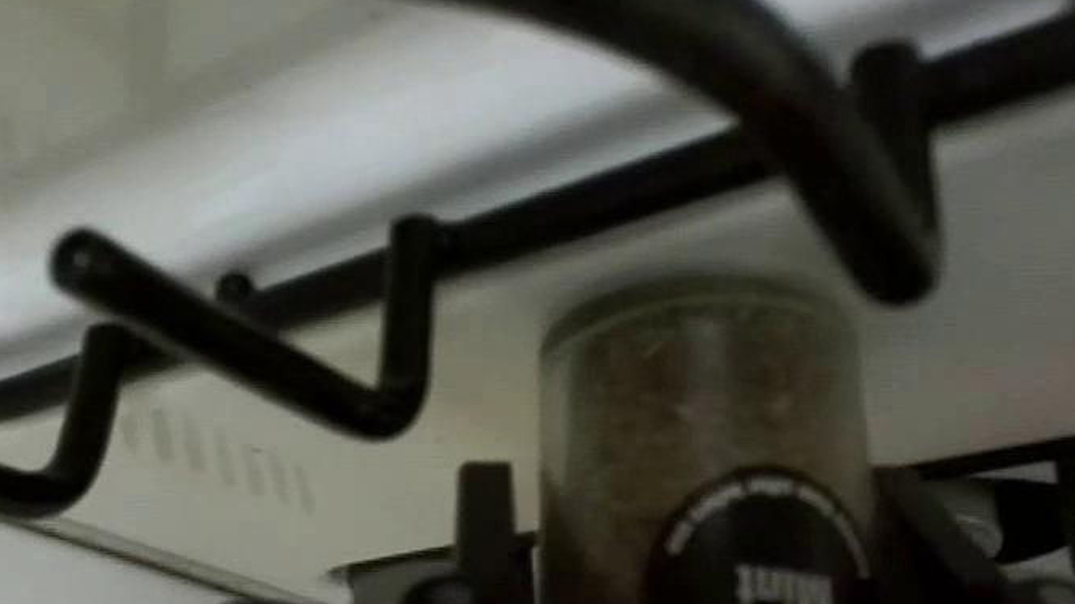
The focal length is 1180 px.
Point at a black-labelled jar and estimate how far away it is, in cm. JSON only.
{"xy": [708, 507], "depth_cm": 13.7}
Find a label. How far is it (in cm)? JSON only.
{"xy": [758, 603], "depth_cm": 13.1}
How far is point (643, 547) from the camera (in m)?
0.14
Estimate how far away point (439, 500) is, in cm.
23.6
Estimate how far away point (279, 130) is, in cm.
15.9
